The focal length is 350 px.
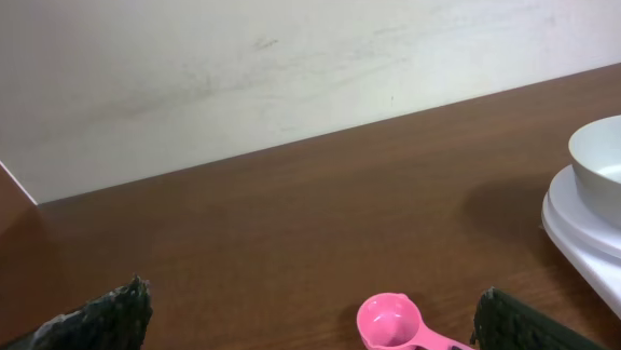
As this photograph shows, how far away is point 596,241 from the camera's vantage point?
9.64 inches

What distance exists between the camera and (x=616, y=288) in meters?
0.225

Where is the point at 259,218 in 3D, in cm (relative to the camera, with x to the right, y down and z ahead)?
(-6.5, 5.5, 44.5)

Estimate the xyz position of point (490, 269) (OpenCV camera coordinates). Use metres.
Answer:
(0.152, 0.080, 0.291)

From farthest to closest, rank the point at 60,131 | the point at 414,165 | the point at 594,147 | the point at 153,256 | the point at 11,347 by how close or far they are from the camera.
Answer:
the point at 60,131 > the point at 414,165 > the point at 153,256 > the point at 594,147 > the point at 11,347

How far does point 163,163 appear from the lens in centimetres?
64.2

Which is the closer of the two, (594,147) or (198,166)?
(594,147)

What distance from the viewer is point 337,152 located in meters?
0.551

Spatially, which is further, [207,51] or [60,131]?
[60,131]

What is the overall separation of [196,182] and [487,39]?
529 millimetres

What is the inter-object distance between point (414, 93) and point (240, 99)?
29.5 cm

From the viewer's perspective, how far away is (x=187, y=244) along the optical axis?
0.434 metres

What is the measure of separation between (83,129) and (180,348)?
0.471 m

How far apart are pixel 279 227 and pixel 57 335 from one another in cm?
35.4

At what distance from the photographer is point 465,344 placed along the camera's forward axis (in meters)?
0.242

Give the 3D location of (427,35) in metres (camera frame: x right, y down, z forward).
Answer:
(0.186, -0.222, 0.554)

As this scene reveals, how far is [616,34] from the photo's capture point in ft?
1.835

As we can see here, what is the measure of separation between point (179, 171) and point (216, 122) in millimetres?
116

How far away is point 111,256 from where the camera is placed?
455 mm

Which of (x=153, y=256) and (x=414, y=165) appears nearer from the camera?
(x=153, y=256)

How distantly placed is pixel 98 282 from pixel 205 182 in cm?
21.6

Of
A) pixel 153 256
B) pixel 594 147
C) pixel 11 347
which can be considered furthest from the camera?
pixel 153 256

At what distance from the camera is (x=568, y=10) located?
21.28 inches
